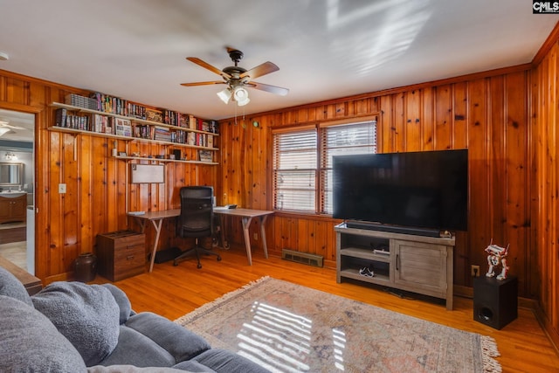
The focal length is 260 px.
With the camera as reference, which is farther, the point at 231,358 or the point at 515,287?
the point at 515,287

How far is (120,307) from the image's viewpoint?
55.7 inches

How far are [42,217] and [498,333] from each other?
485cm

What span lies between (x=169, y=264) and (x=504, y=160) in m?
4.45

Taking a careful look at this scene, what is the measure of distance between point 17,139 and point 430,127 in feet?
31.6

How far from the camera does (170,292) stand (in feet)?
9.84

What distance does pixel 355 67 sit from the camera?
8.87 ft

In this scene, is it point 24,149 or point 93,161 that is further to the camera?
point 24,149

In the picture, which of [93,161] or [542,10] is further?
[93,161]

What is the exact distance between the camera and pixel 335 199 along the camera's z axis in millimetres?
3451

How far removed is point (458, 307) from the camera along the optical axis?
2.68 m

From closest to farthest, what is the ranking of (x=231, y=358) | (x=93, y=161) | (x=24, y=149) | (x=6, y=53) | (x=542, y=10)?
(x=231, y=358) → (x=542, y=10) → (x=6, y=53) → (x=93, y=161) → (x=24, y=149)

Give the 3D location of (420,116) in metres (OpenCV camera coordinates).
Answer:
(1.72, -0.85, 3.18)

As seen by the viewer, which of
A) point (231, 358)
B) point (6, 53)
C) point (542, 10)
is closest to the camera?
point (231, 358)

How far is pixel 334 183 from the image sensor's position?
346 cm

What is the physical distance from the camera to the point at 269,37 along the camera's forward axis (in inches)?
83.7

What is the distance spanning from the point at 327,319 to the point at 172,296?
5.56 feet

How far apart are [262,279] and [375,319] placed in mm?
1453

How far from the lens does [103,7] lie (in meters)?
1.76

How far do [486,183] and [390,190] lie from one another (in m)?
0.97

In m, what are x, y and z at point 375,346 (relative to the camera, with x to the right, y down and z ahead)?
(0.74, 1.24, 2.04)

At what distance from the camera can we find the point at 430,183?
2.83 m

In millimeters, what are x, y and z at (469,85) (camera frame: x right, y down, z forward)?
(2106, -1123, 2900)
